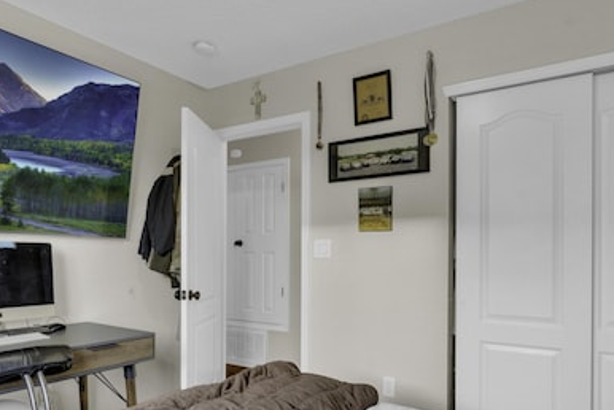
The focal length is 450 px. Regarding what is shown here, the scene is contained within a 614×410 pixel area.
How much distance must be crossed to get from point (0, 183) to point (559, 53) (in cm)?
280

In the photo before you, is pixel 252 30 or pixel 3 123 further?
pixel 252 30

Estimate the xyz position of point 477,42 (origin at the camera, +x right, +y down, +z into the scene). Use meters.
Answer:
(0.88, -0.84, 2.57)

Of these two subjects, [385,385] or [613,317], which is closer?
[613,317]

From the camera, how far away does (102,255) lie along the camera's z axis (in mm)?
2659

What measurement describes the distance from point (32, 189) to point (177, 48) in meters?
1.22

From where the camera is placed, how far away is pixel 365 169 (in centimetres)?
279

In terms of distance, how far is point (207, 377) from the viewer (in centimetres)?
275

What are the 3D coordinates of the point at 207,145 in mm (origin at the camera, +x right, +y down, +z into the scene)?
(-645, -370, 2931)

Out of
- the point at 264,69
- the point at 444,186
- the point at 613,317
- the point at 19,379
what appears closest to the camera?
the point at 19,379

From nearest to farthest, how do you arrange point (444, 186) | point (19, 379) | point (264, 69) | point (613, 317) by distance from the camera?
point (19, 379), point (613, 317), point (444, 186), point (264, 69)

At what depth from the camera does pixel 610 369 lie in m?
2.11

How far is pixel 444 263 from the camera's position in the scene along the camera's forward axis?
249 cm

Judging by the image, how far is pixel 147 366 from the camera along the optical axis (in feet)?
9.38

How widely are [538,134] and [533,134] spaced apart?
0.02 metres

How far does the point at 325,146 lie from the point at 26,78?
1.69 m

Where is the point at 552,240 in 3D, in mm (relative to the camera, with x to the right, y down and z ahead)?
(1170, 185, 2263)

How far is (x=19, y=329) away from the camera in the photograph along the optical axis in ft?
6.87

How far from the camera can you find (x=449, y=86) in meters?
2.59

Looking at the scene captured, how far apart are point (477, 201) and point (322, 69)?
1.29 meters

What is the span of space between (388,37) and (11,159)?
7.11ft

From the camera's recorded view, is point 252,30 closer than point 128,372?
No

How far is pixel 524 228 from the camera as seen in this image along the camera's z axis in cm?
233
